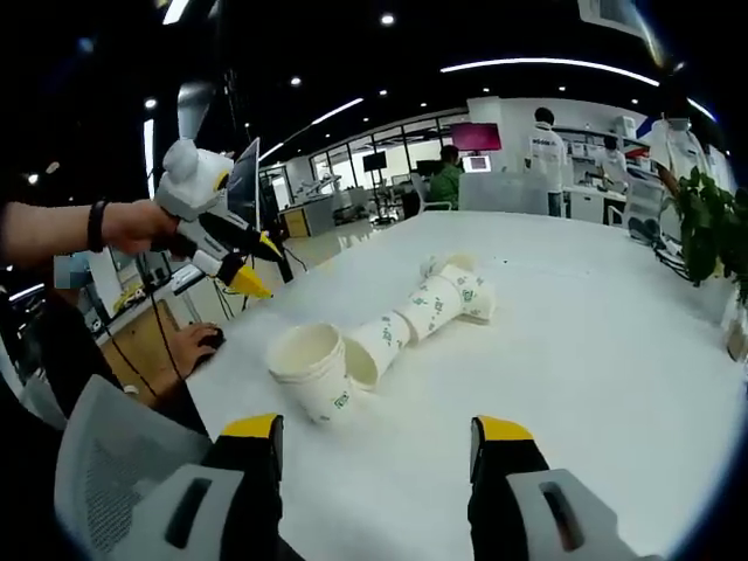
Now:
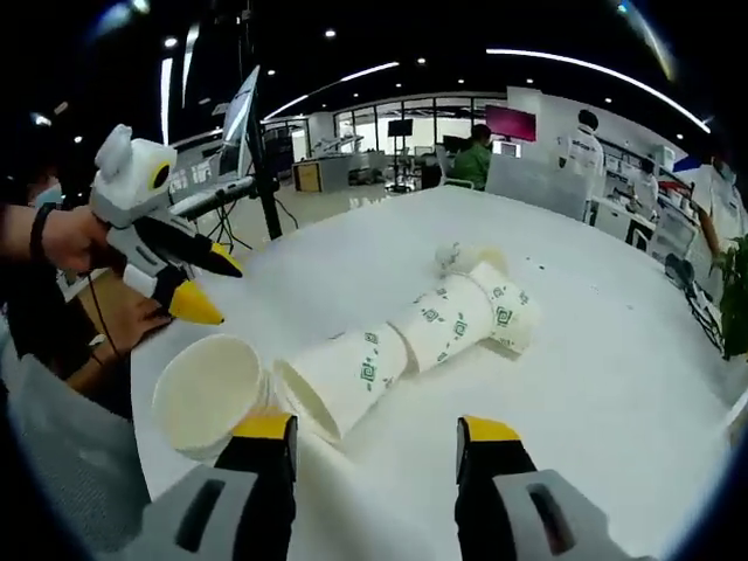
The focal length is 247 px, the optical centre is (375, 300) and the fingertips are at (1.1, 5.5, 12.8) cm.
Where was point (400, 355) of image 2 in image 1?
[405, 330]
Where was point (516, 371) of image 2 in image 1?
[486, 331]
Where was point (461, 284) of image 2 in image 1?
[435, 280]
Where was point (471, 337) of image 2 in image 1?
[448, 313]
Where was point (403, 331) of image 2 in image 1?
[404, 314]
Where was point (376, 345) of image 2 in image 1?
[389, 322]
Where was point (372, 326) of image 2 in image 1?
[383, 314]
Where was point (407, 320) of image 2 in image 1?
[405, 307]
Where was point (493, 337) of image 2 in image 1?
[465, 312]
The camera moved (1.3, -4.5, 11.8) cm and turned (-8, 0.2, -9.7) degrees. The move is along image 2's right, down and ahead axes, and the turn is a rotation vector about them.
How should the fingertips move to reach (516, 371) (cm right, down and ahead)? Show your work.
Match in image 1: (486, 331)
Lens distortion: too large to triangulate
Depth: about 20.7 cm
Right of the camera: about 13.8 cm
Down from the camera: about 6.9 cm
From the fingertips = (right, down, depth) - fingertips = (13.8, 6.9, 20.7) - (1.1, 5.5, 12.8) = (12.7, 1.4, 7.9) cm
Between the fingers? no
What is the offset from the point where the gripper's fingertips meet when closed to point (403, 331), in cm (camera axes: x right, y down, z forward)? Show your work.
Match in image 1: (404, 314)
Lens distortion: small
Corrected for the turn = (404, 314) rotated by (8, -0.2, 9.7) degrees = (403, 284)
Disparity in y = 284 - 331 = -47 px
Pixels from centre = 284 - 300 = -16 px
Depth = (focal length * move down - pixels from centre * move ahead) / disparity = (247 * (-4.5) - (-16) * 11.8) / (-47) = (-1111.5 - (-188.8)) / (-47) = -922.7 / (-47) = 19.6 cm
Right of the camera = (x - centre x) * depth / focal length = (403 - 375) * 19.6 / 247 = 2.2 cm
Down from the camera = (y - centre y) * depth / focal length = (331 - 300) * 19.6 / 247 = 2.5 cm
From the fingertips = (right, down, depth) - fingertips = (2.2, 2.5, 19.6) - (1.1, 5.5, 12.8) = (1.1, -3.0, 6.8) cm
Between the fingers? no
